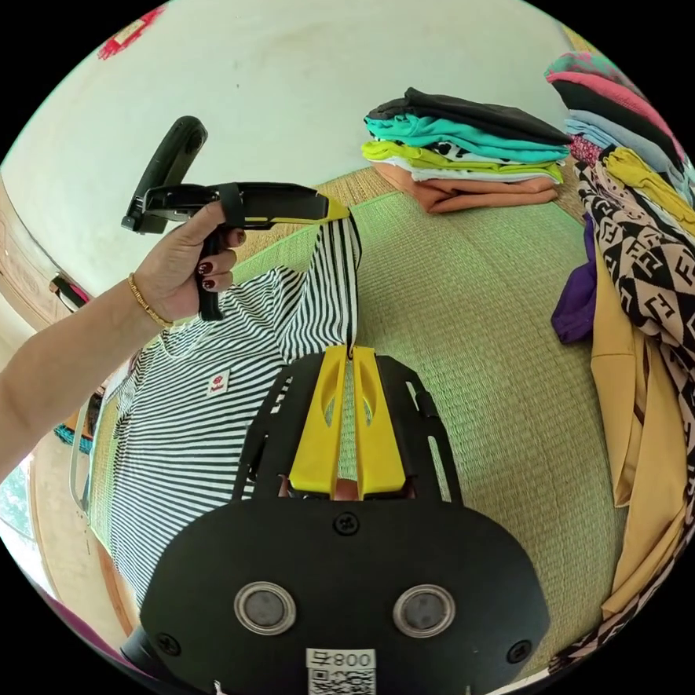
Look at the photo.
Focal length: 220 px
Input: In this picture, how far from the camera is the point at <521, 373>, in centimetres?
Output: 16.6cm.
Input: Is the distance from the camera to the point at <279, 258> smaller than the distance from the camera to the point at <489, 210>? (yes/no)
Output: No.
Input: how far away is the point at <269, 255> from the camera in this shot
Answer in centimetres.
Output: 46.7cm.
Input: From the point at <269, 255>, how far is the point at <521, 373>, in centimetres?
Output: 51.5cm.
